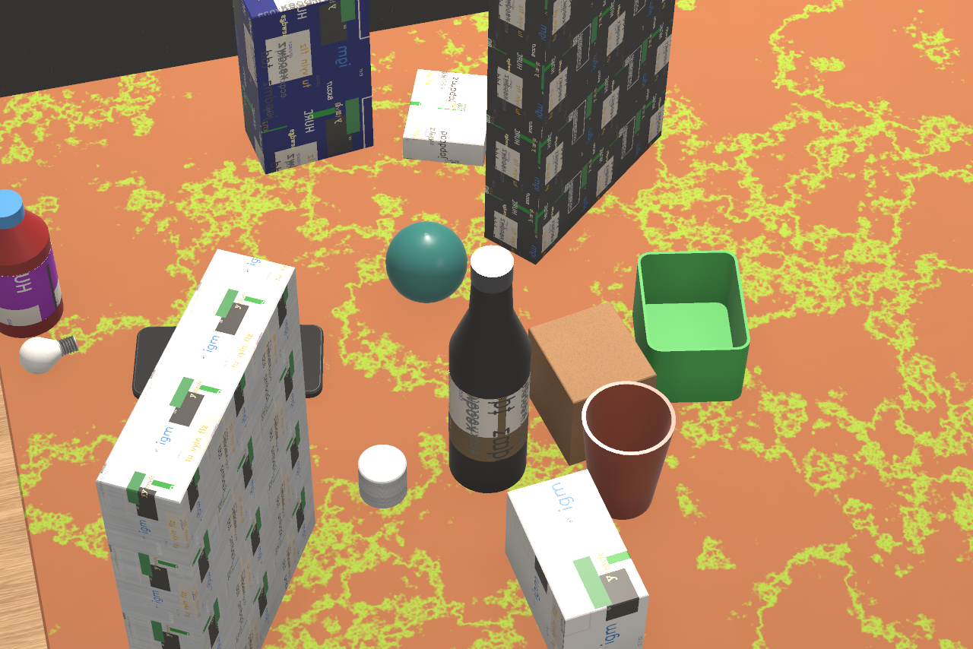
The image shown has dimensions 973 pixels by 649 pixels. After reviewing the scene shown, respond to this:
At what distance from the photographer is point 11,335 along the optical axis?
1.768 m

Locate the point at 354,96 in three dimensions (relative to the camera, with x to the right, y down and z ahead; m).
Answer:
(-0.112, -0.194, 1.862)

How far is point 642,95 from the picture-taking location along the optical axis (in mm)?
1848

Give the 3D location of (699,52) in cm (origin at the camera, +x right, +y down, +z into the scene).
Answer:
(19.5, -24.8, 200.0)

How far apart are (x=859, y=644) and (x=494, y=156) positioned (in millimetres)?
486

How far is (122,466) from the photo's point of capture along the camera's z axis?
1.326 metres

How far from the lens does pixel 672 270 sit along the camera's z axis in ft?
5.796

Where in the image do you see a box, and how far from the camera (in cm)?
[447, 118], 190.1 cm

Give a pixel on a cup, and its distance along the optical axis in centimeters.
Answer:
[626, 429], 165.7 centimeters

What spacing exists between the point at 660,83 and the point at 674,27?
0.170 m

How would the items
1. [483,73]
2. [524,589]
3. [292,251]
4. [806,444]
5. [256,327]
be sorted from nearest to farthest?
[256,327], [524,589], [806,444], [292,251], [483,73]

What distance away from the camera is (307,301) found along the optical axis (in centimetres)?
179.8

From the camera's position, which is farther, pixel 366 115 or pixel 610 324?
pixel 366 115

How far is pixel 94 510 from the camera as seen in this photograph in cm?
165.9

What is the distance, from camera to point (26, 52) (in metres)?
2.031

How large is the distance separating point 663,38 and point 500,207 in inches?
7.79

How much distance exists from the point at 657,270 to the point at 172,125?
1.523ft

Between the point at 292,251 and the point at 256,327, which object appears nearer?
the point at 256,327

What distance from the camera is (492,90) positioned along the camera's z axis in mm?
1714
